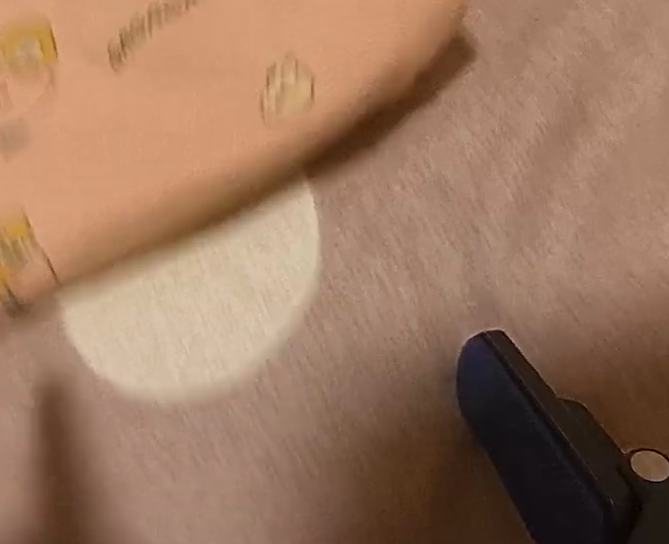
Input: Tell me the distance from the viewpoint to pixel (103, 89).
A. 9.7 centimeters
B. 15.6 centimeters
Output: B. 15.6 centimeters
Input: Give me the range from the camera to pixel (51, 389).
A. 35.4 centimeters
B. 22.4 centimeters
C. 14.2 centimeters
D. 9.0 centimeters
Output: C. 14.2 centimeters
Input: Pixel (612, 370) or pixel (566, 113): which one is nearer the camera?
A. pixel (612, 370)
B. pixel (566, 113)
Output: A. pixel (612, 370)
